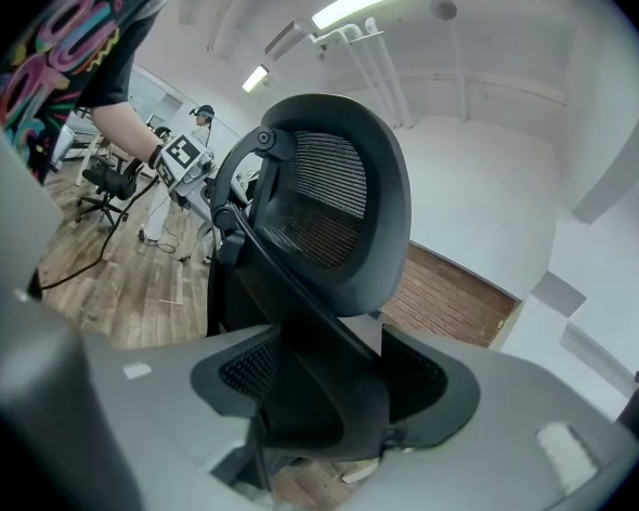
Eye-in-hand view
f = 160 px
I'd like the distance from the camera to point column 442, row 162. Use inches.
around 45.0 inches

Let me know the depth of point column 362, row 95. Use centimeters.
around 160.2 centimeters

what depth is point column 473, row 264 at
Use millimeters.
around 888 millimeters

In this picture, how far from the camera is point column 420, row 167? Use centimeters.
around 127.1 centimeters

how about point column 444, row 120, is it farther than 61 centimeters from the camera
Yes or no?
yes

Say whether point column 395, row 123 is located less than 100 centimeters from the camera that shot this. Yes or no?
no

